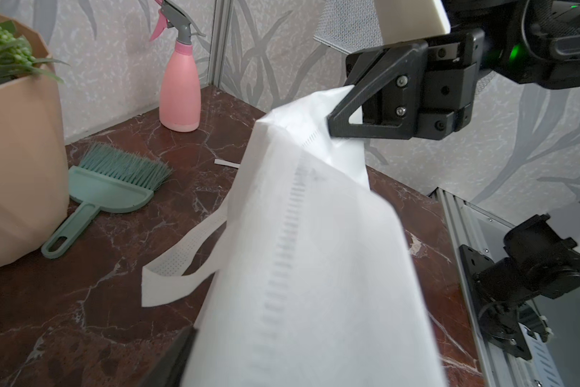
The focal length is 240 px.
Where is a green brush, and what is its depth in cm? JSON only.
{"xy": [116, 179], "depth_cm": 36.8}
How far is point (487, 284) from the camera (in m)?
0.425
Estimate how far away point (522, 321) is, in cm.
42.7
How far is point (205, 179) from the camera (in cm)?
44.0
